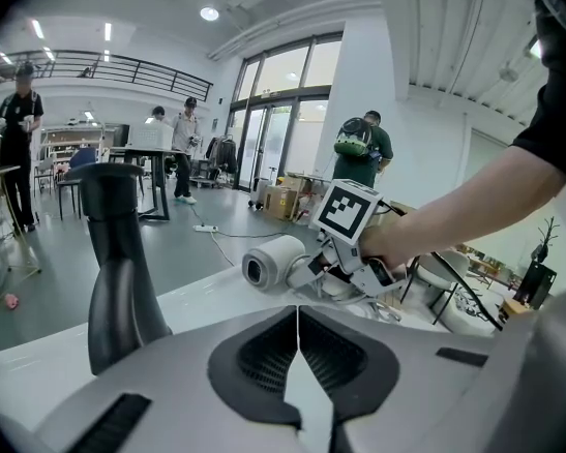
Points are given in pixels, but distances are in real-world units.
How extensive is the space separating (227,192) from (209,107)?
356.1cm

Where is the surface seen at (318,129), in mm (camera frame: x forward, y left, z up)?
(2846, -689, 1982)

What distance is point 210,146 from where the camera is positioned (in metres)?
4.061

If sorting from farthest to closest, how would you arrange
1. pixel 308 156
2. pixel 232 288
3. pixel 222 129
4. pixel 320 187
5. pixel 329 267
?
pixel 222 129 → pixel 308 156 → pixel 320 187 → pixel 232 288 → pixel 329 267

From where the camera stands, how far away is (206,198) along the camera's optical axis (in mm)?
2854

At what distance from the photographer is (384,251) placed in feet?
0.587

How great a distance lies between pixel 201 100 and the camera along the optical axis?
4.272m

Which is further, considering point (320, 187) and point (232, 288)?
point (320, 187)

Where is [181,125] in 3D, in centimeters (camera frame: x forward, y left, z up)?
(191.2, 153.6, 151.0)

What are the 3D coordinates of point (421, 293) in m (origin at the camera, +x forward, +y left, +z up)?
(1.435, -1.726, -0.838)

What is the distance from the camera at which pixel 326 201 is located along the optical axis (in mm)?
197

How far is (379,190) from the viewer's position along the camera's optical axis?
212.3 cm

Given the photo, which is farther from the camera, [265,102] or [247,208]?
[265,102]

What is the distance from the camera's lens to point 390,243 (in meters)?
0.171

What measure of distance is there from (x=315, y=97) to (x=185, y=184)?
300.2 cm

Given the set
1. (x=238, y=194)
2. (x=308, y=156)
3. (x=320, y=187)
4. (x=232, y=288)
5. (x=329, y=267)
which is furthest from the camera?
(x=238, y=194)

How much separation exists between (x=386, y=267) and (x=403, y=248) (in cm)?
3.6

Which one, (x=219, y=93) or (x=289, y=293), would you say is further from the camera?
(x=219, y=93)

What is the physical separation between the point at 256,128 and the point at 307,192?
265.4cm

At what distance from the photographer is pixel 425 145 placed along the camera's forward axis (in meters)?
1.593

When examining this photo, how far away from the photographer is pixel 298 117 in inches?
119.99

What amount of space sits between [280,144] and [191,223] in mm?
2770

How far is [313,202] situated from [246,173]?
8.872 feet
